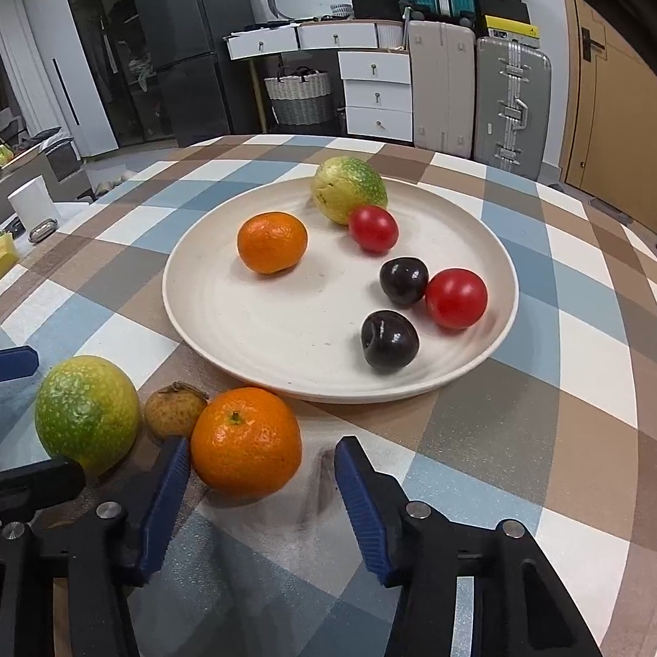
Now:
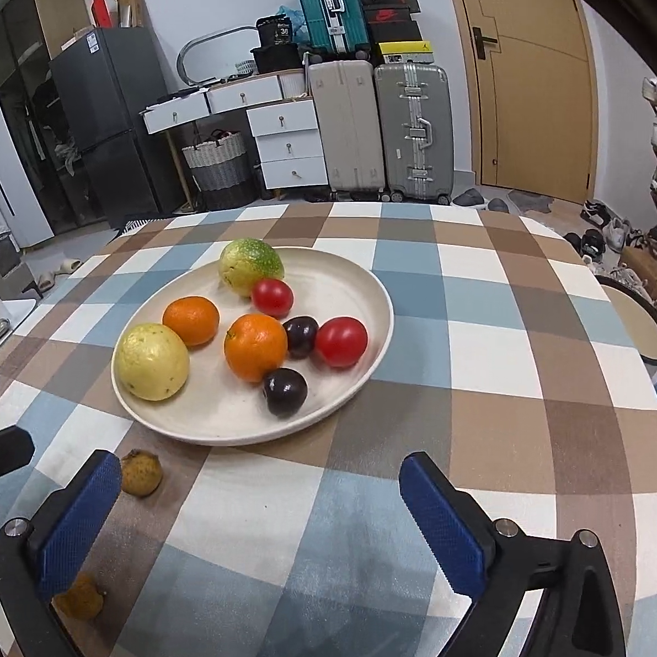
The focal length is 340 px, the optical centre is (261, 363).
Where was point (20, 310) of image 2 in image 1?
[71, 211]
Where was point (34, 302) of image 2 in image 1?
[86, 204]
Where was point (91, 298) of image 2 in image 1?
[151, 201]
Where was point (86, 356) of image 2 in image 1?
[135, 260]
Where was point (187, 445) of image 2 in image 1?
[246, 387]
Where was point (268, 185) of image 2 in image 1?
[350, 130]
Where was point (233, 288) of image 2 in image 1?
[326, 210]
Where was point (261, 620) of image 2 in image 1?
[299, 634]
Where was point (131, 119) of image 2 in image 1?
[213, 42]
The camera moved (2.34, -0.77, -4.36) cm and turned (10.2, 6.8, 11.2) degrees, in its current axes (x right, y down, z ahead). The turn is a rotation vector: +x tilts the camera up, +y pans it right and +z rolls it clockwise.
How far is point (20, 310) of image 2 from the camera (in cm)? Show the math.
Match in image 1: (71, 211)
Lens distortion: too large to triangulate
Depth ≈ 66.4 cm
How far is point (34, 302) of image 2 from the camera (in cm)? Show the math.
Match in image 1: (86, 204)
Lens distortion: too large to triangulate
Depth ≈ 66.9 cm
